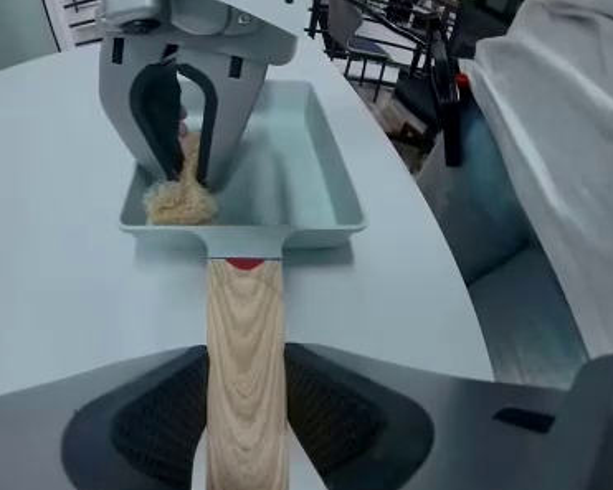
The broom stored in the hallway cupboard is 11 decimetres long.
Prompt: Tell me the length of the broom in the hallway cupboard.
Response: 11 decimetres.

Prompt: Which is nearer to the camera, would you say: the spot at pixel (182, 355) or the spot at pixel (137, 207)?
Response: Looking at the spot at pixel (182, 355) and the spot at pixel (137, 207), the camera sits closer to the spot at pixel (182, 355).

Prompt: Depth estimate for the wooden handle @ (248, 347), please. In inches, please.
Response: The wooden handle @ (248, 347) is at a depth of 4.3 in.

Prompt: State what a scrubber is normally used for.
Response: Cleaning dishes and cookware.

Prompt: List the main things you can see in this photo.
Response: A pale green square pan with a wood-patterned handle, a tan fibrous scrubber, two grippers, a white table, and chairs in the background.

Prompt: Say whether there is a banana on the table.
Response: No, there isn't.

